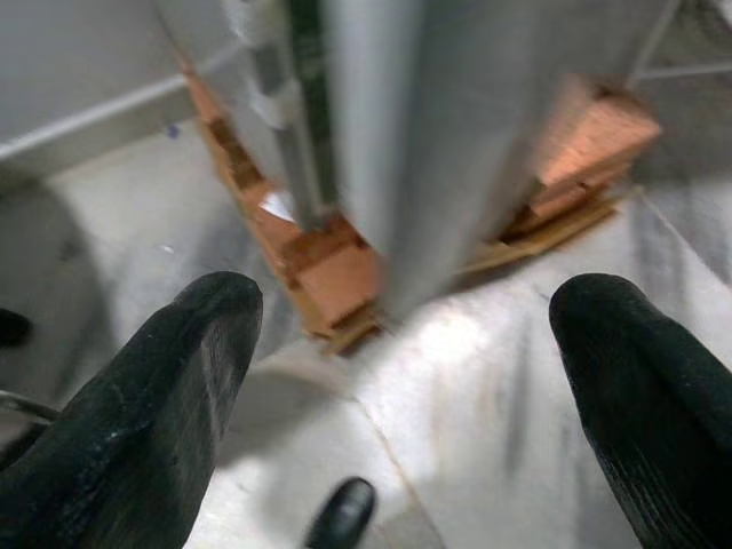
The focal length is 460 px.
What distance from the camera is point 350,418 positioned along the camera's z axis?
693 mm

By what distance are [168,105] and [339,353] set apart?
557 millimetres

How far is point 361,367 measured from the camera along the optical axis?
0.717 metres

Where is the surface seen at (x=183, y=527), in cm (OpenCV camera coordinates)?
(-2.9, 4.1, 7.2)

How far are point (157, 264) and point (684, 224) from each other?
3.095 feet

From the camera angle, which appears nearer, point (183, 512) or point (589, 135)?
point (183, 512)

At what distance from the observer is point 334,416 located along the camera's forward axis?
2.273 ft

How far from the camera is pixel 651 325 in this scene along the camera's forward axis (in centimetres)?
7.4

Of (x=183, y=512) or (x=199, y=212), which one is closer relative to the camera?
(x=183, y=512)

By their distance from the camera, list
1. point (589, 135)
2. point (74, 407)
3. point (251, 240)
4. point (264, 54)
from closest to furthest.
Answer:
1. point (74, 407)
2. point (264, 54)
3. point (589, 135)
4. point (251, 240)

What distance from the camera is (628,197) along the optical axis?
83.6cm

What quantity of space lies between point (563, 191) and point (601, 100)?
0.139m

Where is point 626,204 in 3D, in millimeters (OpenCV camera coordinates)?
(475, -122, 831)

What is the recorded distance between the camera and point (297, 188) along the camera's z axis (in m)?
0.388

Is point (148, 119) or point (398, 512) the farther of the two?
point (148, 119)

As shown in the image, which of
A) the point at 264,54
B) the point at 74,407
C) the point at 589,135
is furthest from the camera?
the point at 589,135

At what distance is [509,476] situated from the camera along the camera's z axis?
0.673 metres

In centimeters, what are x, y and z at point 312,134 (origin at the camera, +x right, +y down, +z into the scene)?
(-3.8, -9.8, 32.8)

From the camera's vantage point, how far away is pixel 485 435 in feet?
2.266

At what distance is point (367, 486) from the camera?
65.9cm

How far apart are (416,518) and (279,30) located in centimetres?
64.2

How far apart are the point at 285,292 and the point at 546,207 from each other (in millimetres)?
429

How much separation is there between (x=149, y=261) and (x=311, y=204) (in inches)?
20.29
